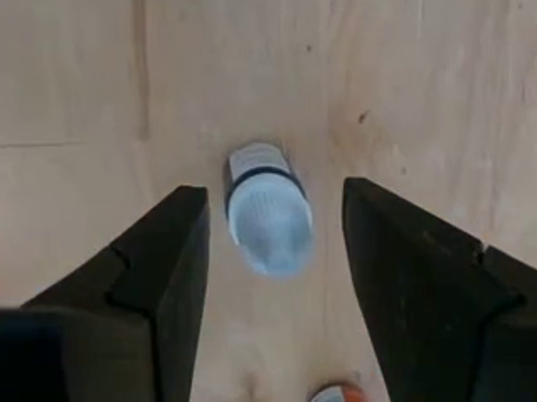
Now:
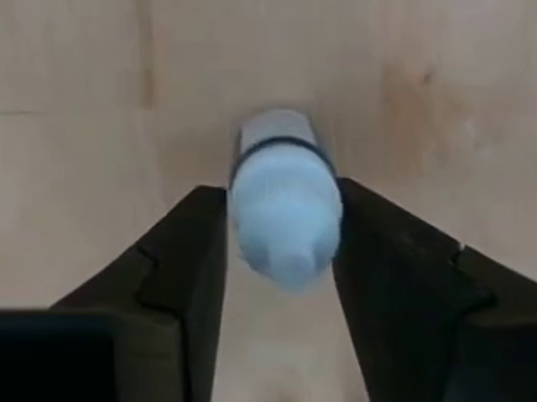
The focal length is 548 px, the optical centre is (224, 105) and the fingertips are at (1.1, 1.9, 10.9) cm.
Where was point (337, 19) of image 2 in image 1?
[295, 73]
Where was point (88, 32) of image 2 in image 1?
[95, 80]
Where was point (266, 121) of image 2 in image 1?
[249, 153]
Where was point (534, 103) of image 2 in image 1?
[441, 138]
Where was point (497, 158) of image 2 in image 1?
[415, 182]
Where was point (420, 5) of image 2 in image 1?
[356, 64]
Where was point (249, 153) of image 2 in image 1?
[240, 180]
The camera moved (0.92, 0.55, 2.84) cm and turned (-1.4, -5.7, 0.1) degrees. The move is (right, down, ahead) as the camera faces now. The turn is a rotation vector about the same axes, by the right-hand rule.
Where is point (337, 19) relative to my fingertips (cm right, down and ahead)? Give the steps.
Same point in image 1: (295, 73)
Lens distortion: small
With the camera's turn undone = (295, 73) rotated by (1.4, 5.7, -0.1) degrees = (351, 59)
Shift in y = 59 - 19 = 40 px
Pixels from centre = 59 - 105 = -46 px
Depth = (focal length * move down - pixels from centre * move ahead) / shift = (548 * 0.55 - (-46) * 2.84) / 40 = (301.4 - (-130.64)) / 40 = 432.04 / 40 = 10.8 cm
Right of the camera = (x - centre x) * depth / focal length = (337 - 224) * 10.8 / 548 = 2.2 cm
Down from the camera = (y - centre y) * depth / focal length = (19 - 105) * 10.8 / 548 = -1.7 cm
Offset = (right, down, depth) - fingertips = (2.2, -1.7, 10.8) - (1.1, 1.9, 10.9) = (1.1, -3.6, -0.1) cm
If I closed now, would that point be between the fingertips? no
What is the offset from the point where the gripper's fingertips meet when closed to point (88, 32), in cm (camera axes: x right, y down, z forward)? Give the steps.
Same point in image 1: (95, 80)
Lens distortion: small
With the camera's turn undone = (95, 80) rotated by (1.4, 5.7, -0.1) degrees = (151, 67)
Shift in x = 151 - 88 = 63 px
Pixels from centre = 151 - 224 = -73 px
Depth = (focal length * move right - pixels from centre * move ahead) / shift = (548 * 0.92 - (-73) * 2.84) / 63 = (504.16 - (-207.32)) / 63 = 711.48 / 63 = 11.3 cm
Right of the camera = (x - centre x) * depth / focal length = (88 - 224) * 11.3 / 548 = -2.8 cm
Down from the camera = (y - centre y) * depth / focal length = (32 - 105) * 11.3 / 548 = -1.5 cm
Offset = (right, down, depth) - fingertips = (-2.8, -1.5, 11.3) - (1.1, 1.9, 10.9) = (-3.9, -3.4, 0.4) cm
If I closed now, would that point be between the fingertips? no
